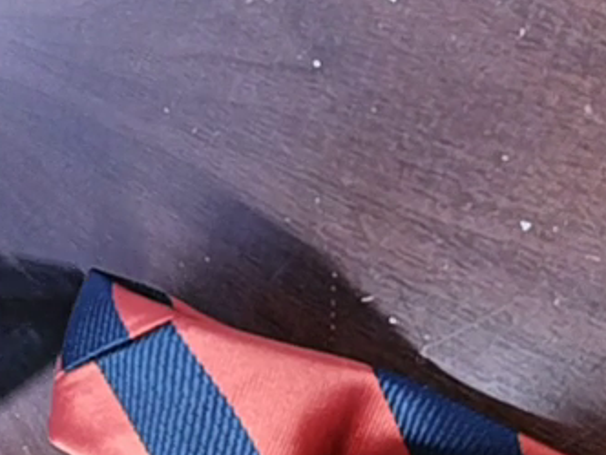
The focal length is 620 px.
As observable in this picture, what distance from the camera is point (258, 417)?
9.8cm

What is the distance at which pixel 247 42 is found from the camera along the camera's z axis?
0.445ft

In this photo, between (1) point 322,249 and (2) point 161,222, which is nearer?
(1) point 322,249

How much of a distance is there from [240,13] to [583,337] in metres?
0.103

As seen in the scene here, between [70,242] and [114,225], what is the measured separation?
2.4 cm

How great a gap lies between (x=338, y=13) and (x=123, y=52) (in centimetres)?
7.8

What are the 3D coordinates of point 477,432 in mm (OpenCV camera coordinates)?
(26, 32, 89)

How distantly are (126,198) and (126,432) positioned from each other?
0.073m

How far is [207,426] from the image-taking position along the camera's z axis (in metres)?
0.099

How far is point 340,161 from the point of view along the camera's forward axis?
0.380 ft

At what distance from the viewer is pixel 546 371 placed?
3.44 inches

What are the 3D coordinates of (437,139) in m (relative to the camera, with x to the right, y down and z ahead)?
(0.023, -0.015, 0.103)

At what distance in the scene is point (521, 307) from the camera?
91 millimetres

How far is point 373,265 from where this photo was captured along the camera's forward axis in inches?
4.30

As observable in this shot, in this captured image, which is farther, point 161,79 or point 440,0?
point 161,79

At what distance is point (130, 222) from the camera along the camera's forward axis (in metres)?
0.157

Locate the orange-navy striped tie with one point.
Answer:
[263, 404]

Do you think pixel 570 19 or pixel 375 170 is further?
pixel 375 170
